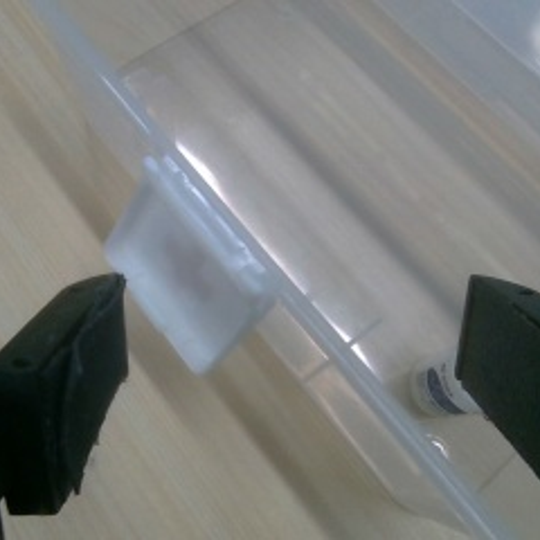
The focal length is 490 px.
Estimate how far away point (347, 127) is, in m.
0.292
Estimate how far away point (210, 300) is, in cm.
18.4
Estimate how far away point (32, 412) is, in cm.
6.6
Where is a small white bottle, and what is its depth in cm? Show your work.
Location: (442, 399)
Opposite edges: (428, 360), (450, 414)
Size in the image = sqrt((450 - 428)**2 + (414 - 360)**2) = 58 px
Physical size ~ 2.5 cm
Distance = focal length * physical size / size in the image = 490 * 2.5 / 58 = 21.1 cm
